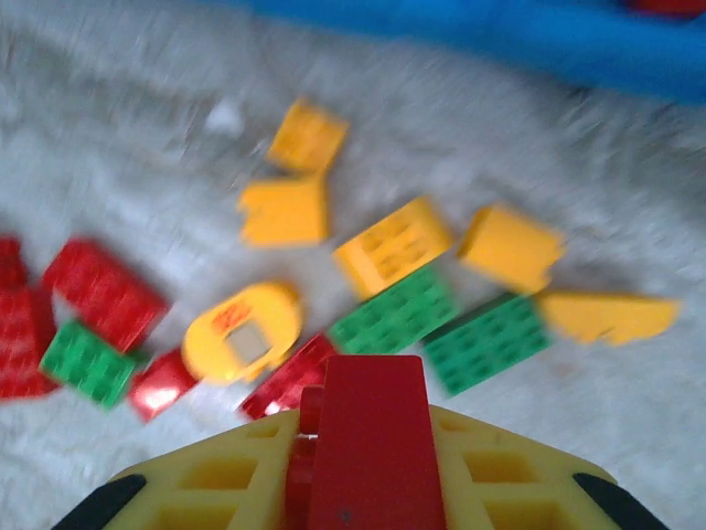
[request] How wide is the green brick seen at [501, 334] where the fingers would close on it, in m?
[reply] 0.034 m wide.
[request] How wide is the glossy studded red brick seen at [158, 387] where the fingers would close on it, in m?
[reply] 0.022 m wide.
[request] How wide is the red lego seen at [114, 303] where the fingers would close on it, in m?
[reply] 0.037 m wide.
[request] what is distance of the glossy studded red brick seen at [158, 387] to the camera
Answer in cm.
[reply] Around 22.6 cm.
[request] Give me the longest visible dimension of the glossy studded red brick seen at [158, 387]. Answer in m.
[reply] Estimated 0.035 m.
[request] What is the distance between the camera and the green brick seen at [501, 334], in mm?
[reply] Its depth is about 223 mm.
